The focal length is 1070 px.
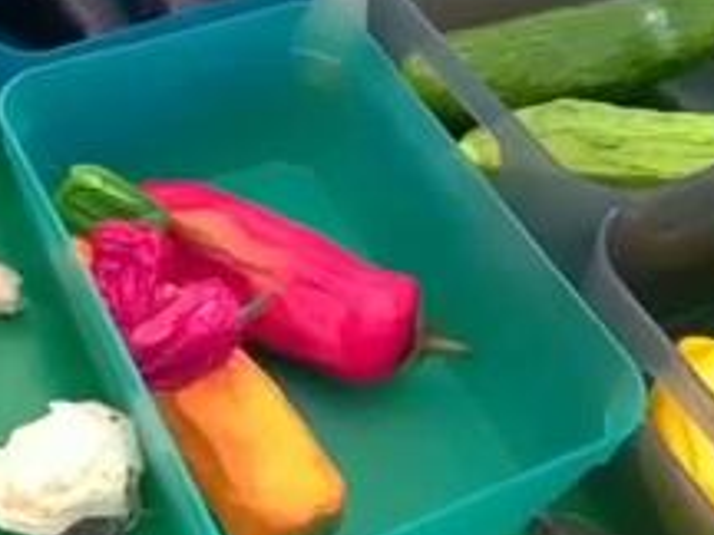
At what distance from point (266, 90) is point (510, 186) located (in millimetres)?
104

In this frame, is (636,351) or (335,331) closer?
(636,351)

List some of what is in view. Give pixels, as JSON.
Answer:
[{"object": "teal basket", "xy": [504, 470]}]

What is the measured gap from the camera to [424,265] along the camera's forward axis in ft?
1.210

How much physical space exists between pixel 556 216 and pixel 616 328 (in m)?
0.040

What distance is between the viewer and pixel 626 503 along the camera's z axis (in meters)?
0.329

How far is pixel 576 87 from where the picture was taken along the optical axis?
1.391ft

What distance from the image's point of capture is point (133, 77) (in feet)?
1.174

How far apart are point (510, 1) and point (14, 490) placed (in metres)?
0.277

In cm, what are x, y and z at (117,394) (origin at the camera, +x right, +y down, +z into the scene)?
(-7.2, 3.8, 31.4)

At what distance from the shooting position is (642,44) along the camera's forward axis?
43.8 cm

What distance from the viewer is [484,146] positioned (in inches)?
14.08

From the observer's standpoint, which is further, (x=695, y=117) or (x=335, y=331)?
(x=695, y=117)

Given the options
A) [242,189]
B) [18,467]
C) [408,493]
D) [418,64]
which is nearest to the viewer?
[18,467]

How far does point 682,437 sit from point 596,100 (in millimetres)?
175

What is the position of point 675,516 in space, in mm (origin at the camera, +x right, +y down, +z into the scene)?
(89, 71, 310)

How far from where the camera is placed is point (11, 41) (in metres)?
0.430

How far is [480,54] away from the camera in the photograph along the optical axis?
0.410 m
